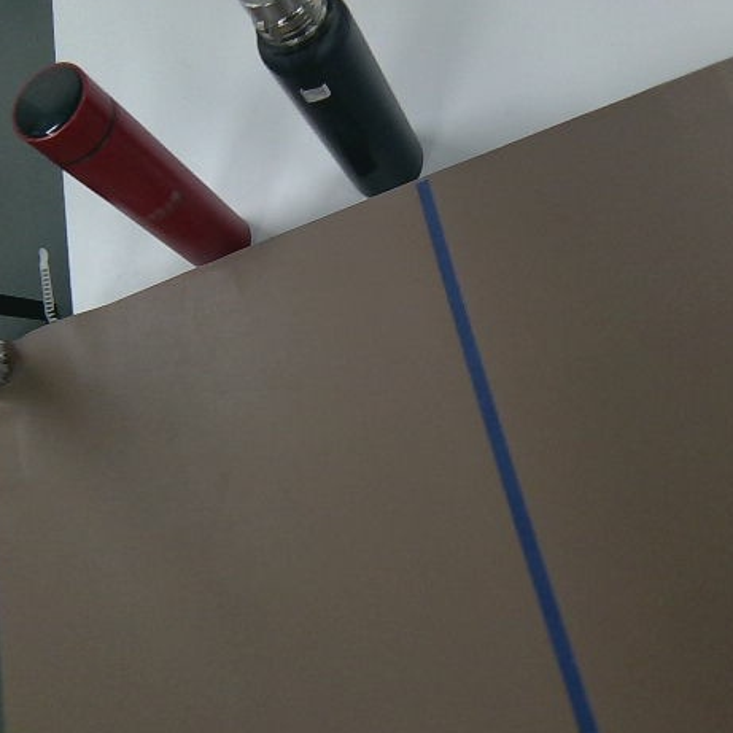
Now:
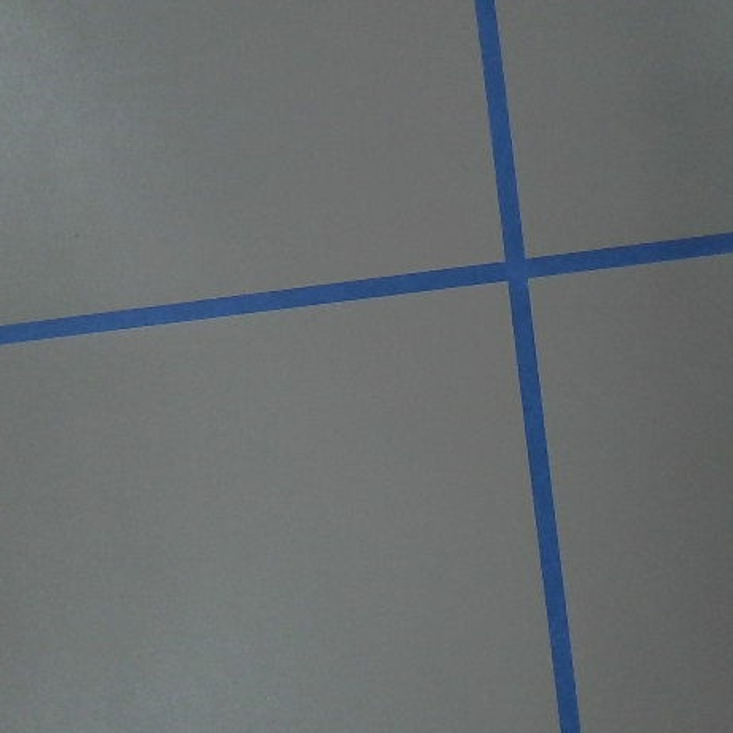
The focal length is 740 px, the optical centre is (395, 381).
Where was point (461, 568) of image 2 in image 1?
out of view
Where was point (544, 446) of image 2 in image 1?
out of view
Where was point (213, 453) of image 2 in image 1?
out of view
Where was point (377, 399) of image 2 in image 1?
out of view
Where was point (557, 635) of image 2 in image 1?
out of view
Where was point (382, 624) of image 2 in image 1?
out of view
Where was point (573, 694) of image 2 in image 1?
out of view
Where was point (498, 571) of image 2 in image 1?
out of view
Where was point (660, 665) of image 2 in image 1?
out of view
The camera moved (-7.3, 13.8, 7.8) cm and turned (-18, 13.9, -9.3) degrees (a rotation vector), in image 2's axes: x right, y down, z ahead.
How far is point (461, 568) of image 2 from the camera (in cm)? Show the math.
Match in image 1: out of view, so can't triangulate
Estimated depth ≈ 37.1 cm
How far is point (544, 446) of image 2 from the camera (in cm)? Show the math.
Match in image 1: out of view, so can't triangulate
Estimated depth ≈ 36.7 cm
